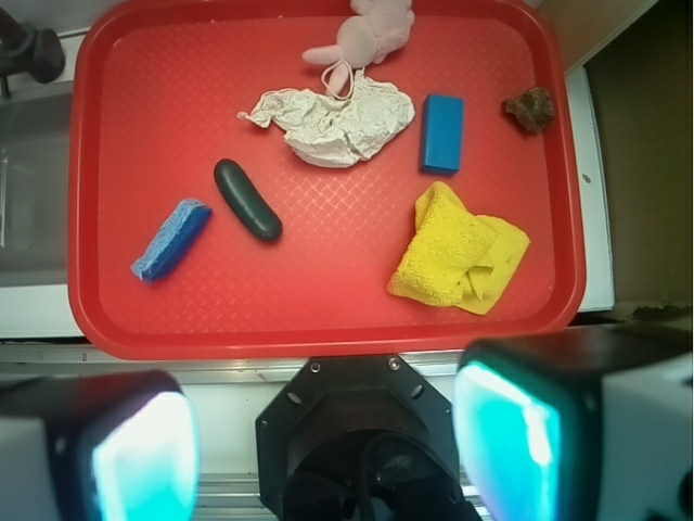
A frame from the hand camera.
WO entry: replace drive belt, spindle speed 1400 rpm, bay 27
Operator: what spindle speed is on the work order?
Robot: 1400 rpm
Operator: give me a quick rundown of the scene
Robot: A wrist or gripper camera looks down at a red tray holding a handful of loose items, including a yellow cloth, a crumpled white piece of material, a blue block and a dark green cucumber-like object. A pale pink soft toy lies at the far edge and a brown lump sits near the right rim. Two gripper fingers with glowing pads show at the bottom.
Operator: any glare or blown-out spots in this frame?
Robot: Yes, the glowing cyan-white areas on the gripper fingers are very bright and partly washed out.
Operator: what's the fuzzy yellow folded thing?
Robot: a yellow cloth
Operator: How far off is the pickle at (247, 199) from whoever took this picture? Roughly is fine.
Robot: 0.27 meters
